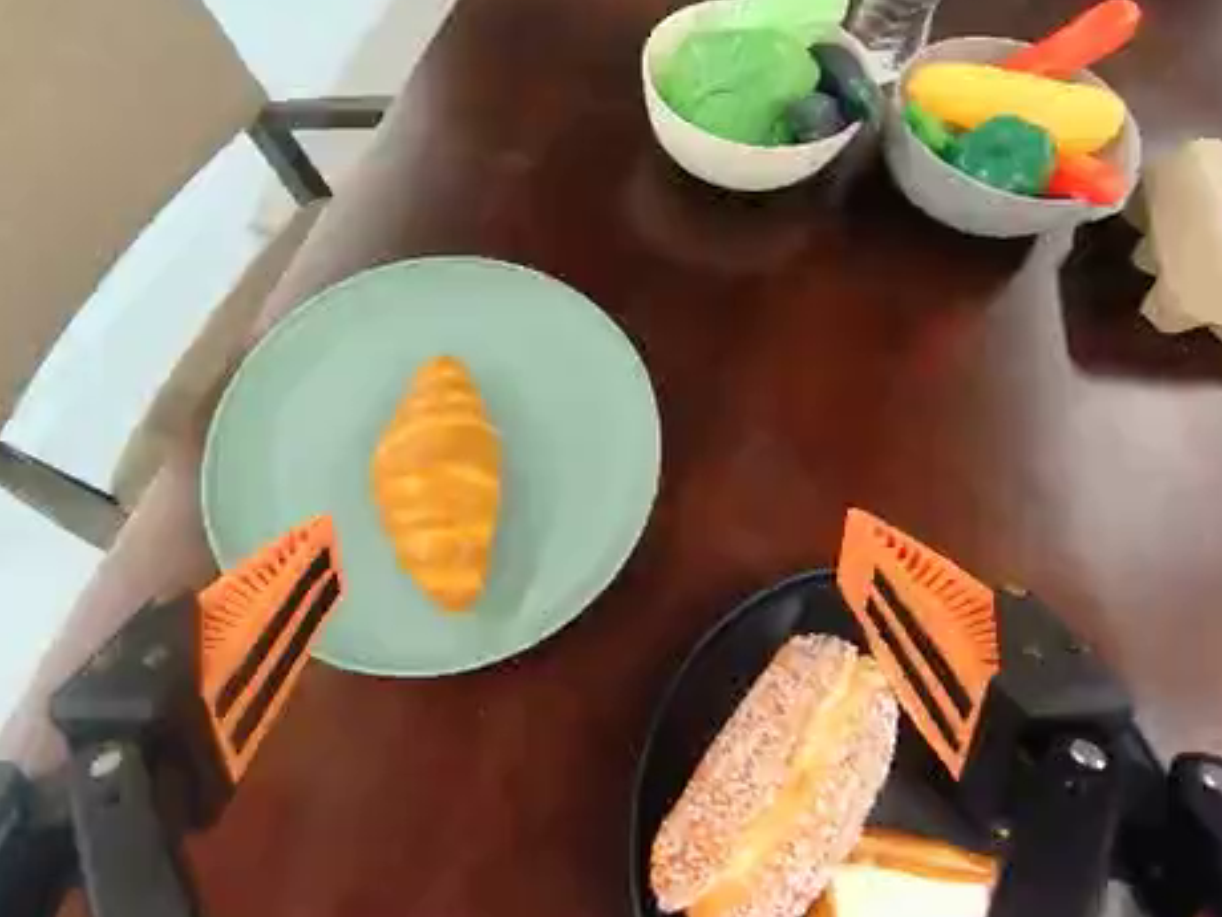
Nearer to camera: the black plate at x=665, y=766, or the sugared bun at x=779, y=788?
the sugared bun

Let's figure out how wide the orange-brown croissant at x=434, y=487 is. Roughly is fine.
7cm

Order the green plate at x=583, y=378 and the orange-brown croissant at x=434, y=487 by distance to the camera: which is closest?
the orange-brown croissant

